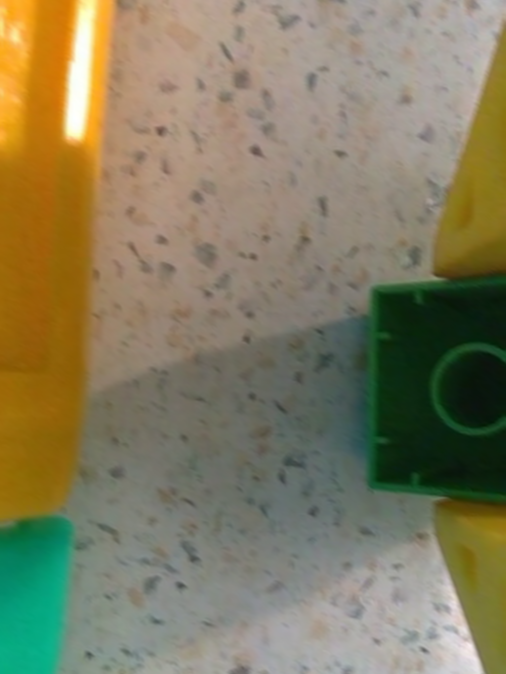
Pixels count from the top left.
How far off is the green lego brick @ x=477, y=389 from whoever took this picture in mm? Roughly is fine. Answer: 102
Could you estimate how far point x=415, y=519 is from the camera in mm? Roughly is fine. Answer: 108
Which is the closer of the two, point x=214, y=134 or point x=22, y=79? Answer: point x=22, y=79
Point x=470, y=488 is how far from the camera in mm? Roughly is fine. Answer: 89
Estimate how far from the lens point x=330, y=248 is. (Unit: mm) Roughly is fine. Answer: 108
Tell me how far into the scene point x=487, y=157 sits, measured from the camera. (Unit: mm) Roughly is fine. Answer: 76
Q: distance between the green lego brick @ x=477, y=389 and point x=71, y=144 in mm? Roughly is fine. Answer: 70
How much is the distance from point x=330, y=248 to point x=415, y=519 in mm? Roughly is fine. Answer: 48
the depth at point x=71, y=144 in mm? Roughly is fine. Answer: 70
